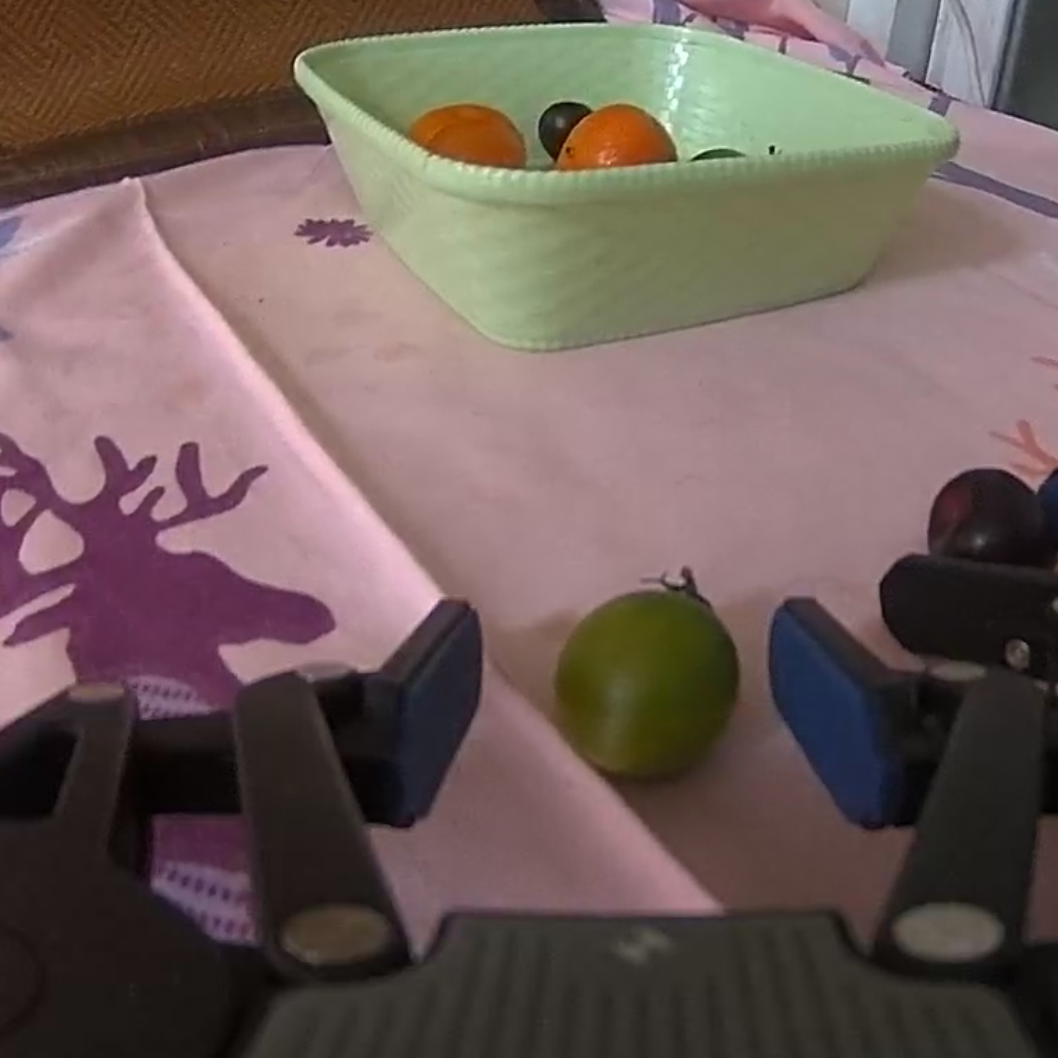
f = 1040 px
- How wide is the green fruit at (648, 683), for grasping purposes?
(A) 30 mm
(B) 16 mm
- A
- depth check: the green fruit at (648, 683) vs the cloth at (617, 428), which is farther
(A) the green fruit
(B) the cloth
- B
